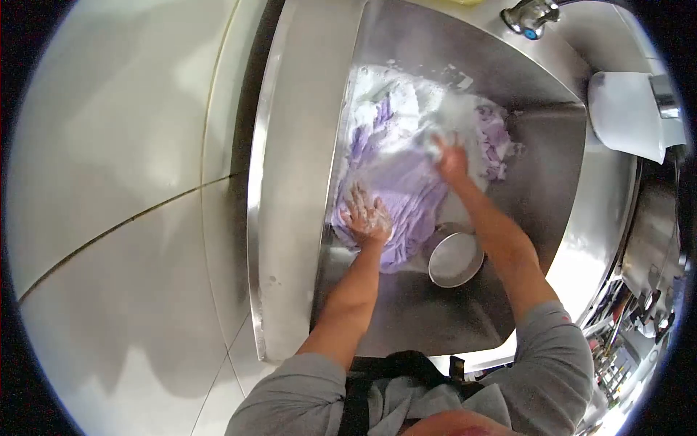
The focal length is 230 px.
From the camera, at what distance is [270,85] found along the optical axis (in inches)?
7.73

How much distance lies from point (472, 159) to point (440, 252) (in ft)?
0.831

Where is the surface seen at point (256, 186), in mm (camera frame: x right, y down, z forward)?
(-102, -28, 229)

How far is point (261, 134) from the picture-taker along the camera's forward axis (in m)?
0.212

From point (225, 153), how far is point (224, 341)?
298mm

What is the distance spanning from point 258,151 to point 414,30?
450mm

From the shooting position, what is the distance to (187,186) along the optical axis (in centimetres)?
18.5

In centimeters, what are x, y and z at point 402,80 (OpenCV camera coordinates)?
(12.4, -31.1, 45.8)

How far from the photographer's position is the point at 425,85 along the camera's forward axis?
46.1 centimetres

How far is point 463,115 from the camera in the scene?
0.473 metres

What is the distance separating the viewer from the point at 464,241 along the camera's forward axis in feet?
1.666

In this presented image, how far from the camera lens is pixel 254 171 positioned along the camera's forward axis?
22.3 cm

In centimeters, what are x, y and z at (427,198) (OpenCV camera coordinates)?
(19.7, -3.5, 55.2)

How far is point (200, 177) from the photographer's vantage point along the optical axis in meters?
0.203

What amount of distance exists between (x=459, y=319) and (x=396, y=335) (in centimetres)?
16.1

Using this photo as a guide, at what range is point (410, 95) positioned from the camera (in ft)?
1.545
